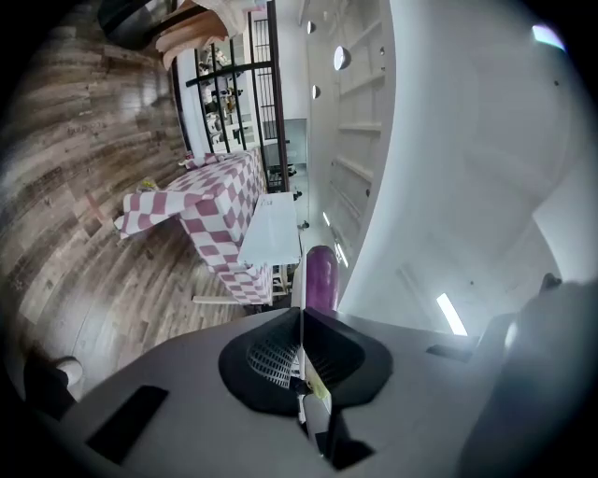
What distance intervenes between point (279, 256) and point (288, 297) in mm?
2112

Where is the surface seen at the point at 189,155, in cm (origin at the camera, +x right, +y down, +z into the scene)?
(-107.1, -79.9, 105.5)

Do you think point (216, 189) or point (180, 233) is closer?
point (216, 189)

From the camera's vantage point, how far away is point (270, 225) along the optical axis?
70.1cm

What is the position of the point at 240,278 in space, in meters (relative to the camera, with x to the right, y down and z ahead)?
(-0.345, 0.246, 0.779)

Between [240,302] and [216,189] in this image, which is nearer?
[216,189]

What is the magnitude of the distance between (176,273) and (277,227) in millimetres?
1009

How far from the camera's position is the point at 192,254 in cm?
117.9

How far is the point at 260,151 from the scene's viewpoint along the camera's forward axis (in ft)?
3.805

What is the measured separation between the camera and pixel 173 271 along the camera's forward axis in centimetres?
90.6

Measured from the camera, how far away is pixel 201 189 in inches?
17.07

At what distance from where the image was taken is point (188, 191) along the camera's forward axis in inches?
15.68

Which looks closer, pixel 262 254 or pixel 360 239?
pixel 262 254

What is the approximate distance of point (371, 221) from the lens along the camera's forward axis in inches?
81.09

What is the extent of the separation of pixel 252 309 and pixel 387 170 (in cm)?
332.6

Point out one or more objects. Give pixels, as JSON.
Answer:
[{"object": "eggplant", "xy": [321, 275]}]

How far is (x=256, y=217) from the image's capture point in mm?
769

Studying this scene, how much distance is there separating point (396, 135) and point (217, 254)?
2.072 meters
